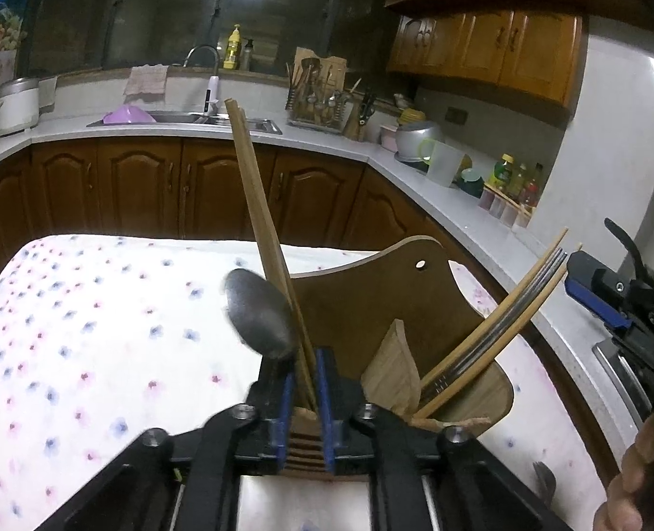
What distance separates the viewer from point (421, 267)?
15.7cm

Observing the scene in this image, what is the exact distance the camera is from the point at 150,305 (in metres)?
0.278

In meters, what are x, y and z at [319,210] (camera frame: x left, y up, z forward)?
(0.030, 0.230, 1.204)

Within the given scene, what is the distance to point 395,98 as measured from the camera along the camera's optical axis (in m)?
1.576

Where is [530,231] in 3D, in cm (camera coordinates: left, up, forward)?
(-63.2, 11.3, 74.8)

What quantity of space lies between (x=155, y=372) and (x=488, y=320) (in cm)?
27.1

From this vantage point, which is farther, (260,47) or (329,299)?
(260,47)

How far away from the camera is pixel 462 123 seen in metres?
1.293

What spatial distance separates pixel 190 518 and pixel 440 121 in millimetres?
1803

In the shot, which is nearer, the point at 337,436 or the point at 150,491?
the point at 150,491

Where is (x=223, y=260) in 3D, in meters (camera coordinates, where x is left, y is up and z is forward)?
(0.136, 0.007, 0.369)

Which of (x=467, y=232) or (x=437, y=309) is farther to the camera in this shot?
(x=467, y=232)

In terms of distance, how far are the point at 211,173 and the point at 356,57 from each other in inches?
46.17

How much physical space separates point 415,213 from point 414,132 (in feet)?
1.681

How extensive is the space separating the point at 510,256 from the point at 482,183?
1.966 feet

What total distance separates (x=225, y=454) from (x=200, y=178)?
1103 millimetres

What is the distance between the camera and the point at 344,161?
111.1cm

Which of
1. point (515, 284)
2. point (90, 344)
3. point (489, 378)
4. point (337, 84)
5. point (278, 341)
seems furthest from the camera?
point (337, 84)

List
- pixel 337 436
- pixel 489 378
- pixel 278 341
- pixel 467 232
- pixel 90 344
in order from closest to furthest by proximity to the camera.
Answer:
pixel 337 436 < pixel 278 341 < pixel 489 378 < pixel 90 344 < pixel 467 232

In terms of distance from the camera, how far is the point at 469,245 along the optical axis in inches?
24.25

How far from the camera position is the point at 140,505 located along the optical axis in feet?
0.116

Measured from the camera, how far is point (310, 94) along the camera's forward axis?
48.74 inches

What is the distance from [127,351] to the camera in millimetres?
223
